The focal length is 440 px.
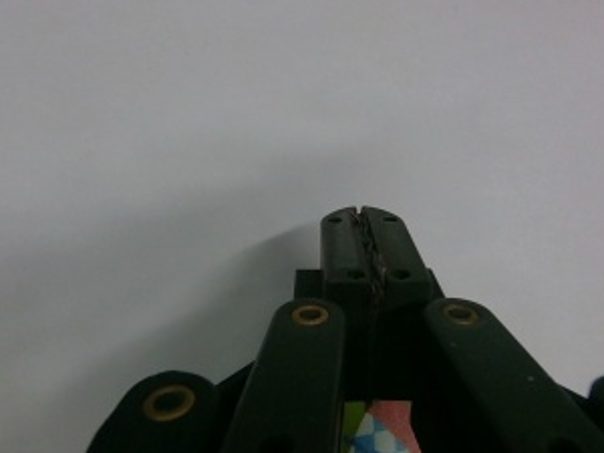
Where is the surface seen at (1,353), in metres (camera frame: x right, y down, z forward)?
(-0.067, 0.028, 0.099)

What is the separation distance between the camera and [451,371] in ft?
0.201

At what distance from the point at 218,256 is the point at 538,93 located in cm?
13.2

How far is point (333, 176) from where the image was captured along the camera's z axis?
0.431 ft

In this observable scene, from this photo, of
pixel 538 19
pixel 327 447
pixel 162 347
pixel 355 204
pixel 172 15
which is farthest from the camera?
pixel 538 19

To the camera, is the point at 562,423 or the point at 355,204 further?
the point at 355,204

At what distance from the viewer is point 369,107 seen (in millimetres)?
145

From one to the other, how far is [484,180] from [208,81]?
9.4cm

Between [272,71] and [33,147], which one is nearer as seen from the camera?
[33,147]

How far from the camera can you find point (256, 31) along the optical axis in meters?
0.154

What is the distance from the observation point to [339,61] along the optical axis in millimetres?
153

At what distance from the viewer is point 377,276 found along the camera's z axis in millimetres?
80

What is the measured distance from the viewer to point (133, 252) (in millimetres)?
113

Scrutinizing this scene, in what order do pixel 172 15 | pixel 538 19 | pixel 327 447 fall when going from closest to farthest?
pixel 327 447
pixel 172 15
pixel 538 19

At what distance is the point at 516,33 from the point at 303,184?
0.117m

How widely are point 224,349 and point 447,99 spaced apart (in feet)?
0.367

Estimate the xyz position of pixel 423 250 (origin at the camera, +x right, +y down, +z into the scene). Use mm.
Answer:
(35, 7, 124)

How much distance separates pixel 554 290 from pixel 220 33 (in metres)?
0.135

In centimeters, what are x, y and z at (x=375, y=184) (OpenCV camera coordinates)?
(2.2, -1.3, 13.2)

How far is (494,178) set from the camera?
0.457 feet

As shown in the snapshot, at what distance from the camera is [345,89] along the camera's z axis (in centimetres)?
14.7

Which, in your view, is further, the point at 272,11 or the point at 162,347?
the point at 272,11
